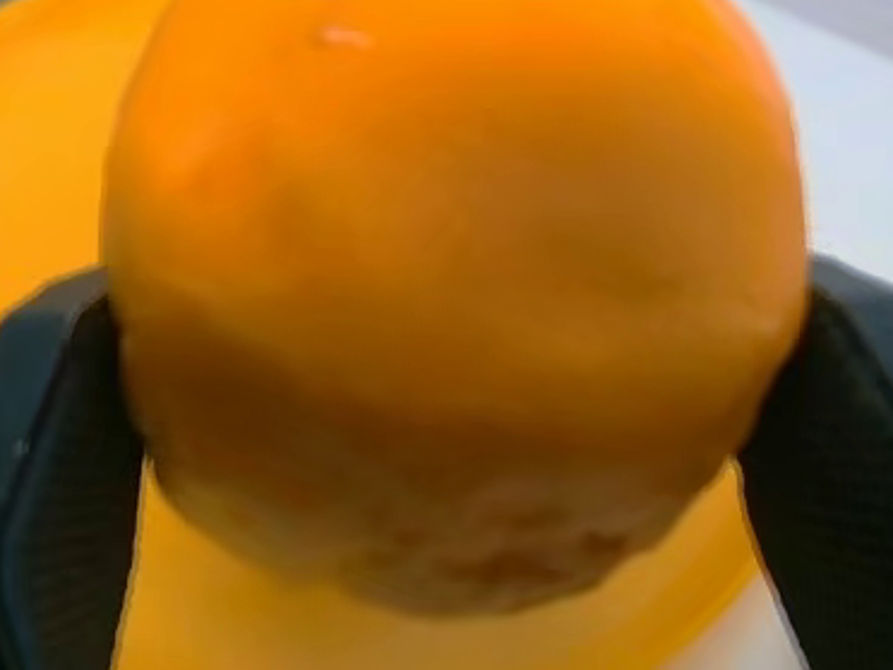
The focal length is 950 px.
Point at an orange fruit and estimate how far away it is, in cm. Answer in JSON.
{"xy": [452, 236], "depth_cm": 6.7}
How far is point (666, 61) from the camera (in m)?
0.07
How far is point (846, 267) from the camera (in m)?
0.08
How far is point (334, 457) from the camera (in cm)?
7.1
